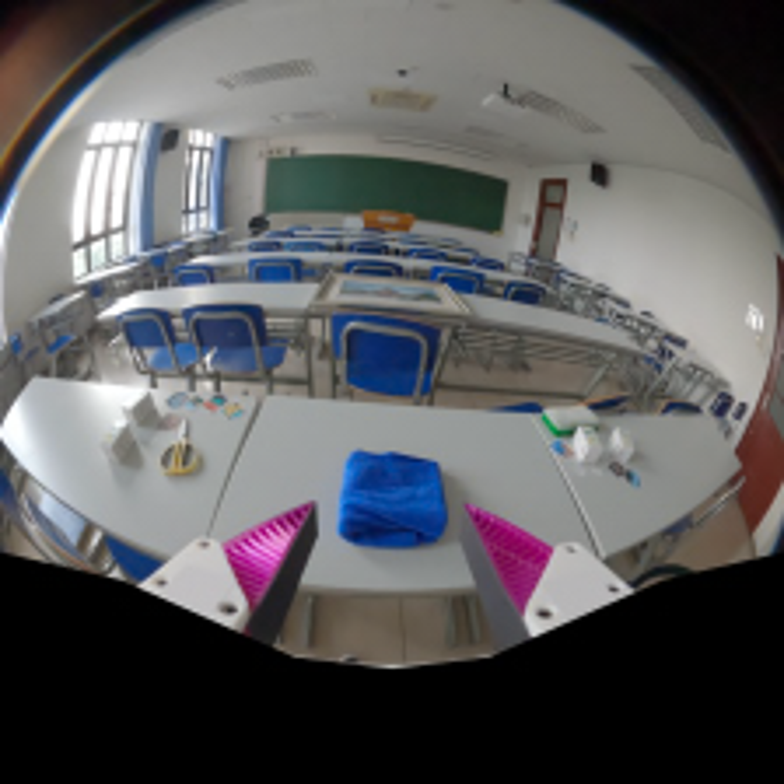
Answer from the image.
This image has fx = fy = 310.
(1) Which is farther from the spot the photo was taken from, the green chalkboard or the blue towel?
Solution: the green chalkboard
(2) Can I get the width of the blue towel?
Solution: around 0.14 m
